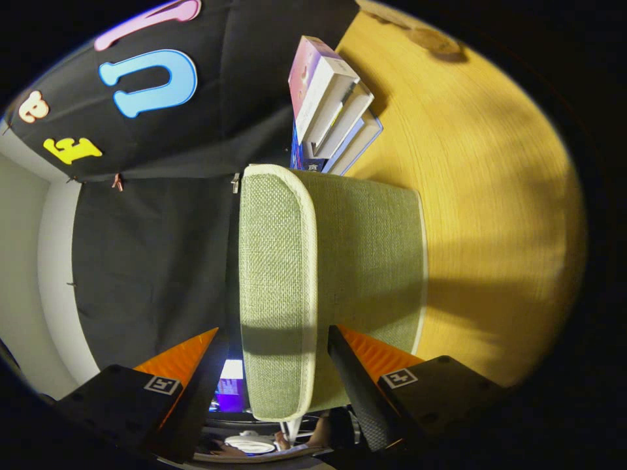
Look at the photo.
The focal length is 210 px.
> Between the green fabric storage box at (311, 261) and the spot at pixel (329, 239), which is nearer the lens?
The green fabric storage box at (311, 261)
> Compute the depth of the spot at pixel (343, 321) in camera coordinates.
About 160mm
> What's the distance from my viewpoint to the spot at pixel (223, 224)?
About 963mm
> Quick one: depth of the spot at pixel (314, 100)?
About 223mm
> What is the distance between the camera and the spot at pixel (174, 224)?
About 906mm
> Need to know if the spot at pixel (217, 204) is further from the camera than the spot at pixel (334, 193).
Yes
> If you stretched a string from the green fabric storage box at (311, 261) straight to the spot at pixel (329, 239), how long would it be?
About 37mm
